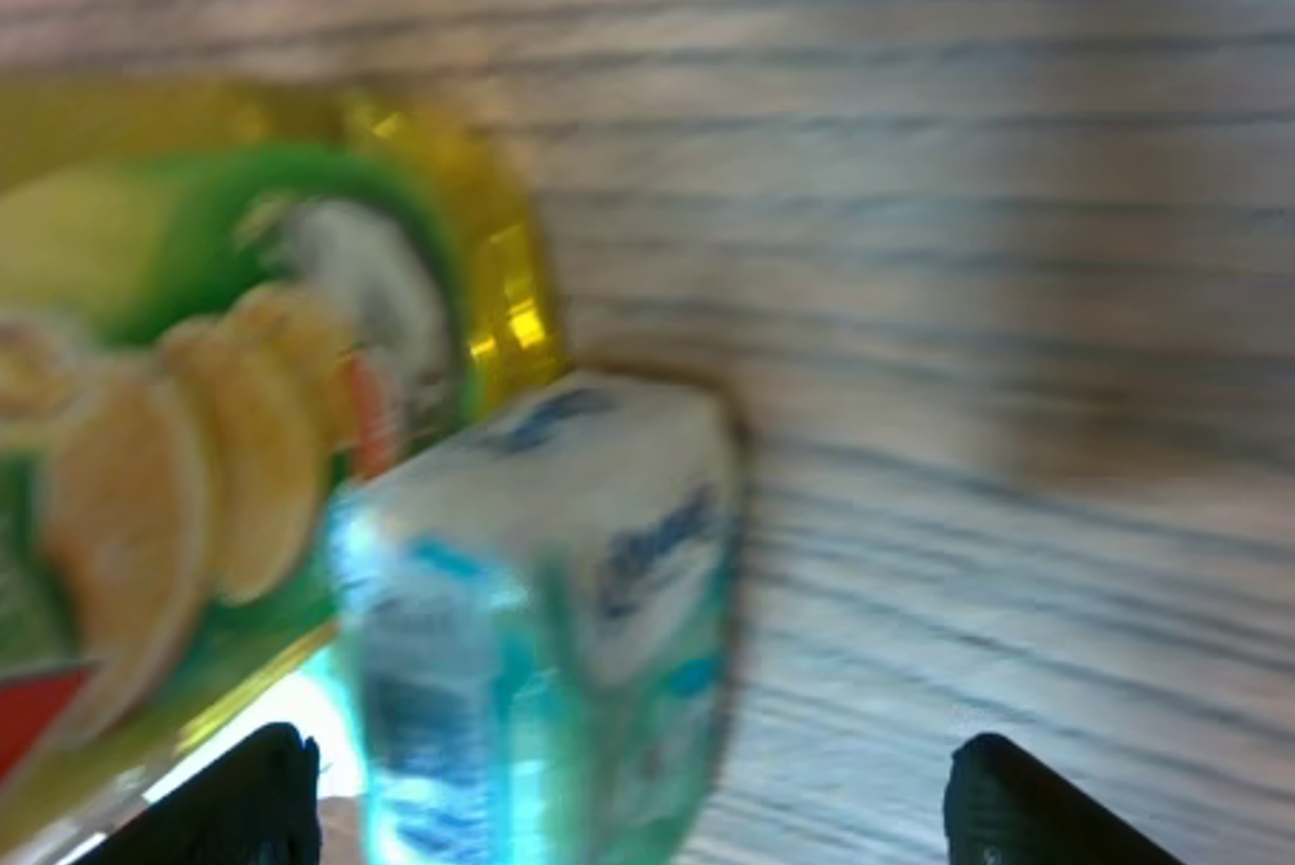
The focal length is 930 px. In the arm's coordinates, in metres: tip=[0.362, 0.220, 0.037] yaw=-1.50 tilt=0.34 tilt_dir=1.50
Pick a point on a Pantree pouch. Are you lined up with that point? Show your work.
Pantree pouch: pixel (146, 301)
Where the gripper would land: (762, 570)
Gap right in the image ≈ -0.040 m
Gap up in the image ≈ 0.049 m
Image right, in the arm's axes = (cos(yaw), sin(yaw)) = (cos(-1.50), sin(-1.50)) = (0.071, -0.997)
Image up, in the arm's axes = (-sin(yaw), cos(yaw)) = (0.997, 0.071)
Move = gap right × image right + gap up × image up = -0.040 × (0.071, -0.997) + 0.049 × (0.997, 0.071) = (0.046, 0.043) m
Goal = tip + move = (0.362, 0.220) + (0.046, 0.043) = (0.408, 0.263) m
Distance to move = √(0.046² + 0.043²) = 0.063 m
Lined up (within 0.02 m)? 0.063 ≥ 0.02, so no
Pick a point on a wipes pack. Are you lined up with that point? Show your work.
Wipes pack: pixel (534, 552)
Where the gripper would land: (762, 570)
Gap right in the image ≈ -0.011 m
Gap up in the image ≈ 0.025 m
Image right, in the arm's axes = (cos(yaw), sin(yaw)) = (cos(-1.50), sin(-1.50)) = (0.071, -0.997)
Image up, in the arm's axes = (-sin(yaw), cos(yaw)) = (0.997, 0.071)
Move = gap right × image right + gap up × image up = -0.011 × (0.071, -0.997) + 0.025 × (0.997, 0.071) = (0.024, 0.013) m
Goal = tip + move = (0.362, 0.220) + (0.024, 0.013) = (0.386, 0.233) m
Distance to move = √(0.024² + 0.013²) = 0.027 m
Lined up (within 0.02 m)? 0.027 ≥ 0.02, so no
